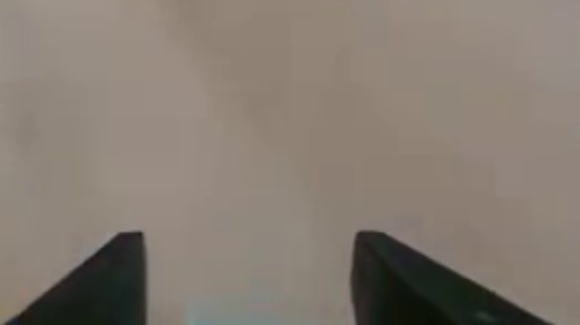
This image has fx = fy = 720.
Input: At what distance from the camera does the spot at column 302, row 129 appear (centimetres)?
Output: Roughly 16.7 centimetres.
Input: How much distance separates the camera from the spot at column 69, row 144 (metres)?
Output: Roughly 0.151 metres from the viewpoint.
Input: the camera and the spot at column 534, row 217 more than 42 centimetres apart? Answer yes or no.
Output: No
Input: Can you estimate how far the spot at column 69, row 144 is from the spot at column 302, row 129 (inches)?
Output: Around 2.1 inches.
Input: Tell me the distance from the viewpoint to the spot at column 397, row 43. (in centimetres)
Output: Looks like 18.1 centimetres.
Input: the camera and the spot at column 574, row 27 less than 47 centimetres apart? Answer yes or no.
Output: Yes
